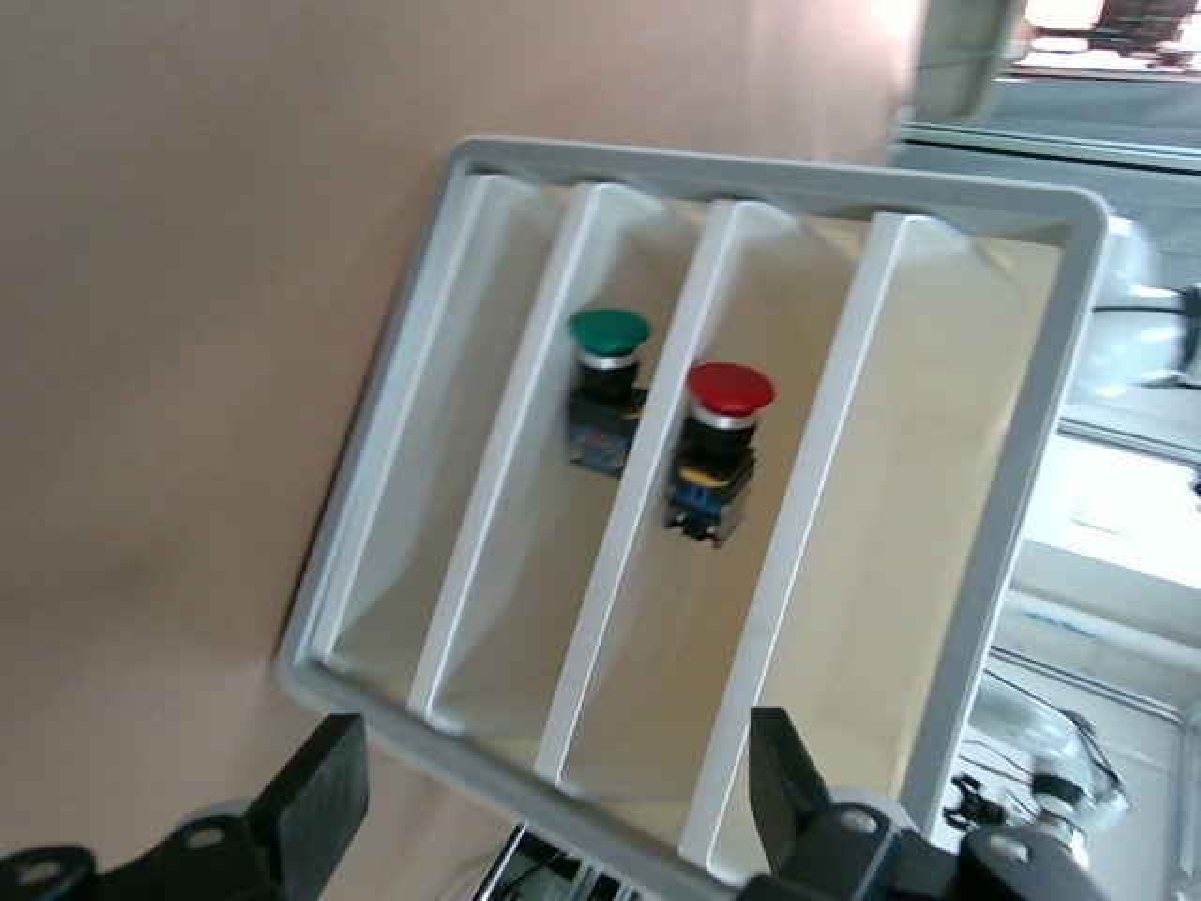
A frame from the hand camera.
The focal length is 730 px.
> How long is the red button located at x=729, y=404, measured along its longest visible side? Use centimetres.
3.6 cm
